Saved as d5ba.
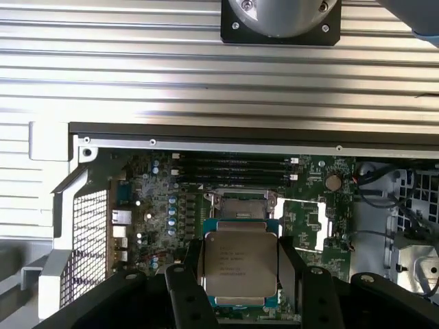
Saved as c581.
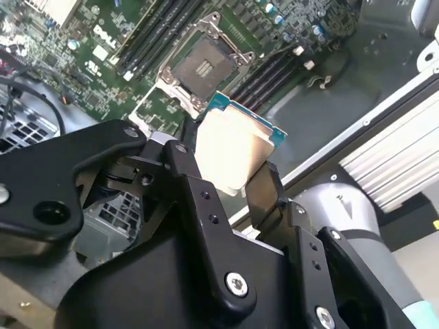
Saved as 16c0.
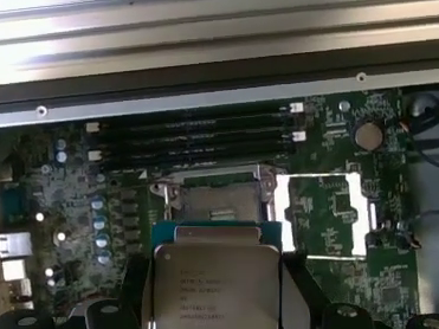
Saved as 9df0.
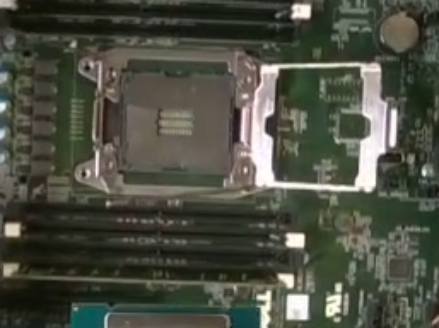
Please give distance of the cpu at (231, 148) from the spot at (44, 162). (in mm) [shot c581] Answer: 88 mm.
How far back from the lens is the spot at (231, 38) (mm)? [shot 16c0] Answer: 366 mm.
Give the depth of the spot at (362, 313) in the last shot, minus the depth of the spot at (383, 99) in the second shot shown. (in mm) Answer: 188 mm.
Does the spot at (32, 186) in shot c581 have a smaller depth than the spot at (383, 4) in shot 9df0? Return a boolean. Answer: True
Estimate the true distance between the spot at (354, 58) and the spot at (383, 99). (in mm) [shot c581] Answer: 102 mm.
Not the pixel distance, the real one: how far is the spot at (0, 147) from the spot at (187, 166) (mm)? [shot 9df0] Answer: 98 mm.
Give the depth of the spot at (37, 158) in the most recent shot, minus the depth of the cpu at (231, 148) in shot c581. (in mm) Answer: 198 mm.
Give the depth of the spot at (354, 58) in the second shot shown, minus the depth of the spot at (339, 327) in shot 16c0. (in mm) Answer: 157 mm.
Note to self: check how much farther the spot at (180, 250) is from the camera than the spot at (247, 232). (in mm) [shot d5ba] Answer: 195 mm.
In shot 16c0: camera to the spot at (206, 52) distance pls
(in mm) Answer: 363 mm.
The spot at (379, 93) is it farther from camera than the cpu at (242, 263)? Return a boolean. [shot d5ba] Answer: True
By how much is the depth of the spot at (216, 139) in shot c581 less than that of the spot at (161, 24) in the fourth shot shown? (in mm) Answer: 215 mm.
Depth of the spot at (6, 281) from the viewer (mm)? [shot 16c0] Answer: 327 mm.
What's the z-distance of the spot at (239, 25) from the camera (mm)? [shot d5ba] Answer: 357 mm.
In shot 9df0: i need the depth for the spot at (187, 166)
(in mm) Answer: 355 mm.
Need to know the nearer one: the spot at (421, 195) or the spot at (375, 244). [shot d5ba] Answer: The spot at (421, 195).
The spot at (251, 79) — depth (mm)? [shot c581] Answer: 319 mm.
